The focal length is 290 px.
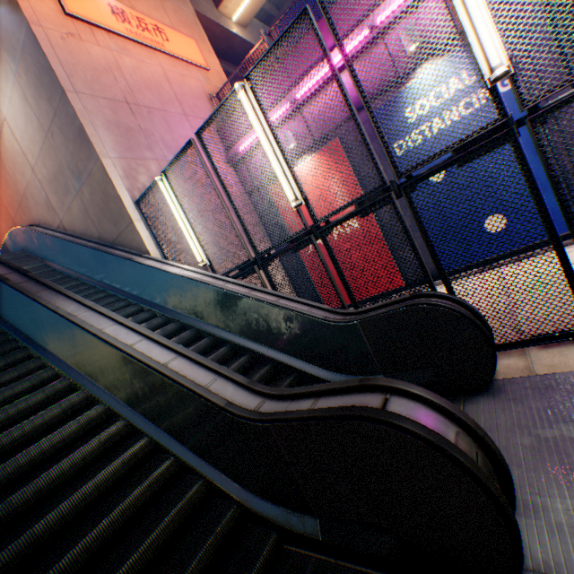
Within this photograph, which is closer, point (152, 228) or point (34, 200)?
point (152, 228)

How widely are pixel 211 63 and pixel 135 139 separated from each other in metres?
5.93

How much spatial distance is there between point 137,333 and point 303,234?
273cm

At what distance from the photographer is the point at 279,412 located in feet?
6.93

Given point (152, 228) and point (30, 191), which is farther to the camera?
point (30, 191)

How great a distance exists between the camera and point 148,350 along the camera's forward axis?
3078mm

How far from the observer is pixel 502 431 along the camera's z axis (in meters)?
2.57

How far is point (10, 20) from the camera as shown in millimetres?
6242

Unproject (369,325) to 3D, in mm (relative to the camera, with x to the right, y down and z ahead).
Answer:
(1039, 477, 3594)

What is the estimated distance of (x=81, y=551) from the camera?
2318 millimetres

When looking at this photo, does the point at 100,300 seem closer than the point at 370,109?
No

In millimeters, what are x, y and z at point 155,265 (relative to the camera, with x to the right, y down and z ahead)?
(-2564, -429, 5602)

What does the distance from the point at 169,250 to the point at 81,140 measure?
10.2ft

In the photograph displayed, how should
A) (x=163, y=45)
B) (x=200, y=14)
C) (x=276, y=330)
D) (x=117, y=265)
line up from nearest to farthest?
(x=276, y=330)
(x=117, y=265)
(x=163, y=45)
(x=200, y=14)

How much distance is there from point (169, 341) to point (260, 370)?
1689 mm

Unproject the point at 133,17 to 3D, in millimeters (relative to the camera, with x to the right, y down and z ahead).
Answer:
(-4354, -7630, 8125)

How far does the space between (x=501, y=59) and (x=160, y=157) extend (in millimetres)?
7131

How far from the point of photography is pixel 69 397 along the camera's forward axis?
3.68m

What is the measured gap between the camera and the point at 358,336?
3730 millimetres

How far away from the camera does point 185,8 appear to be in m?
10.4

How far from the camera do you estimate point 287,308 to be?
165 inches

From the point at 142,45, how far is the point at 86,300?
8.34 m

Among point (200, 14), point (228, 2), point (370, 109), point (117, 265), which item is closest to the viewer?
point (370, 109)
